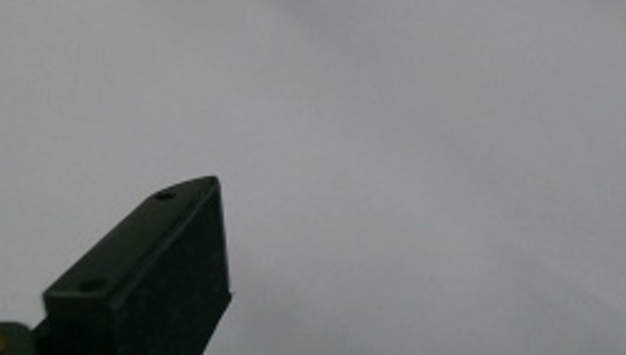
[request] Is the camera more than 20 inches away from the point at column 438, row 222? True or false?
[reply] False
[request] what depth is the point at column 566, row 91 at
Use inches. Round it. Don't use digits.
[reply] Eight inches
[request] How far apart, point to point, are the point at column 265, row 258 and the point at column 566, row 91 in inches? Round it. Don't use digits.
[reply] Six inches
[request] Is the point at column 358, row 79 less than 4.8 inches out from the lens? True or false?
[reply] False
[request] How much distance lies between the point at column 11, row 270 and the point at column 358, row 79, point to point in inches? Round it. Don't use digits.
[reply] Five inches
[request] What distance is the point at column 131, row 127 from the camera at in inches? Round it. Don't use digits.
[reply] Seven inches
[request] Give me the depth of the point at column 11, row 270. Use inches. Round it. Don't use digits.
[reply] Six inches
